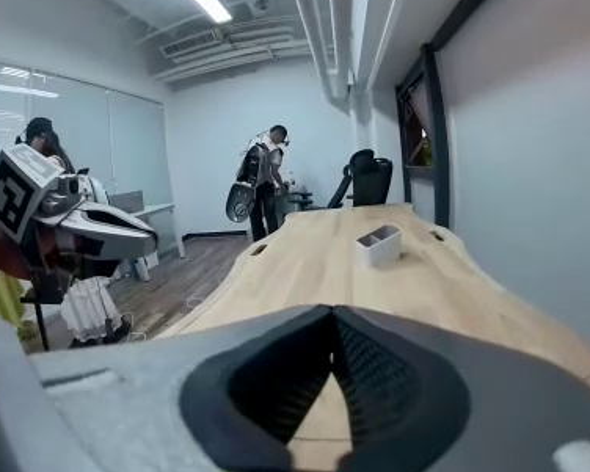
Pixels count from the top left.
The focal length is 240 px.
Q: Compare the depth of the point at (515, 57) and the point at (151, 13). Which is farther? Format: JSON
A: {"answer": "point at (151, 13)"}
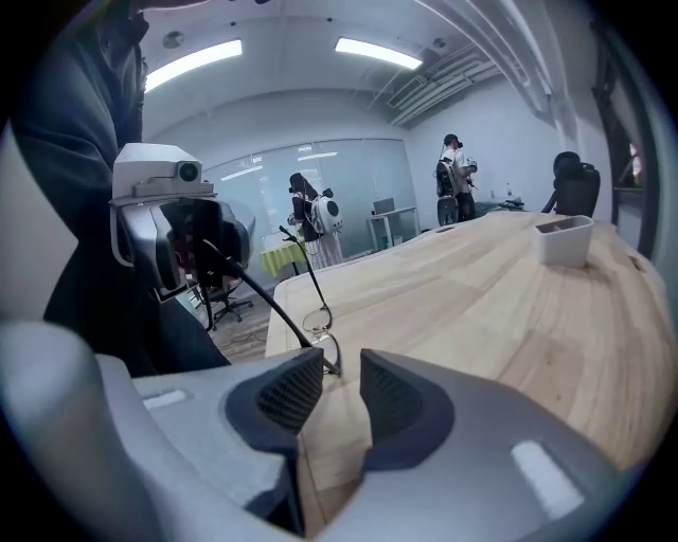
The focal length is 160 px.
Q: Compare the depth of the point at (399, 236) and the point at (339, 163). Which is farther? Format: JSON
A: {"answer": "point at (399, 236)"}
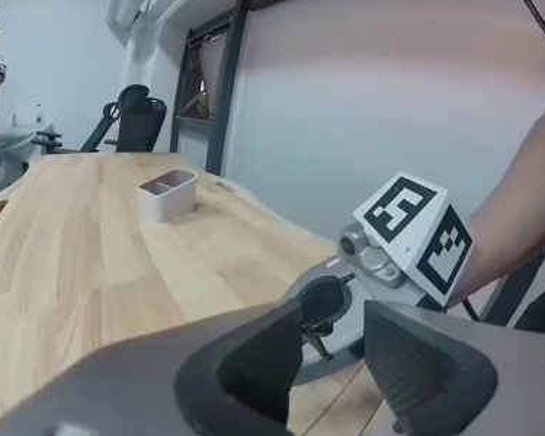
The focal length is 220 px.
Q: Compare the depth of the point at (462, 159) and the point at (215, 157). Which is farther? Format: JSON
A: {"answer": "point at (215, 157)"}
